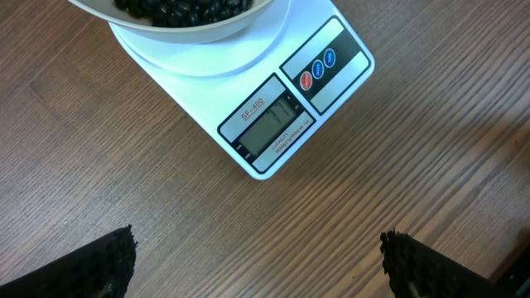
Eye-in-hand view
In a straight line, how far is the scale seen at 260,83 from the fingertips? 15.3 centimeters
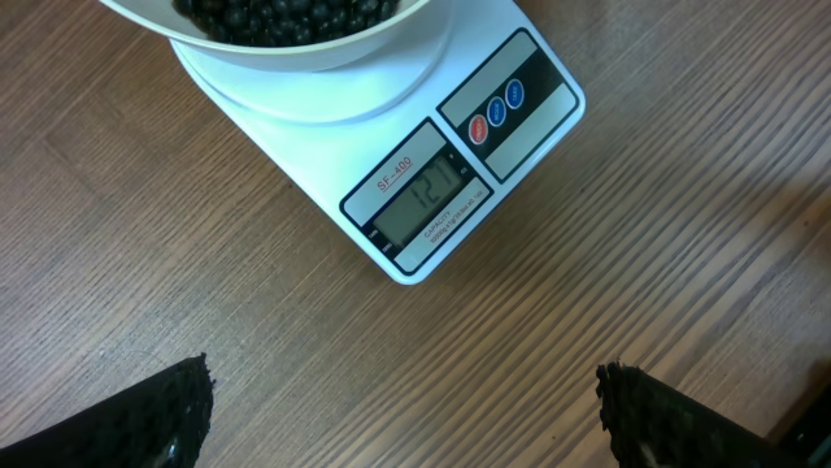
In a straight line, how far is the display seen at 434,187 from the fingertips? 14.5 centimeters
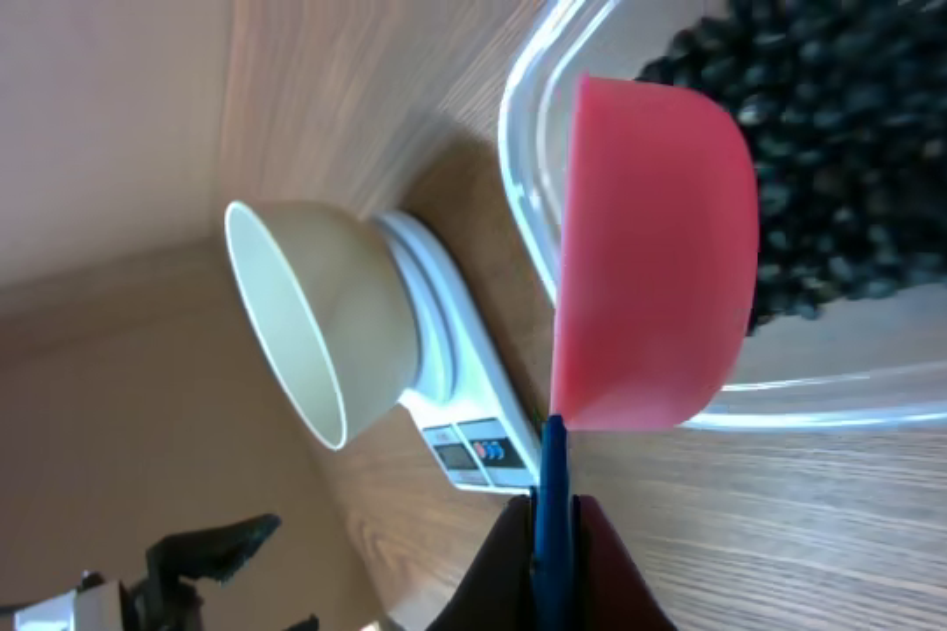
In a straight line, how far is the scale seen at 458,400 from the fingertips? 30.3 centimeters
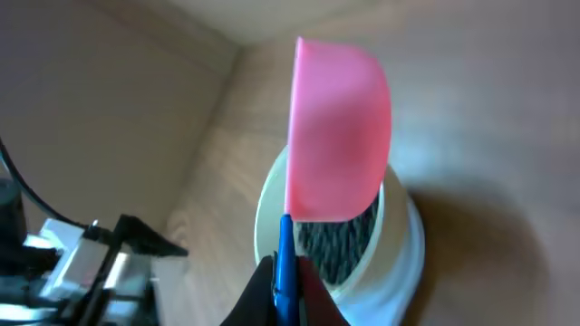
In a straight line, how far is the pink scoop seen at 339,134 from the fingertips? 4.8 centimeters
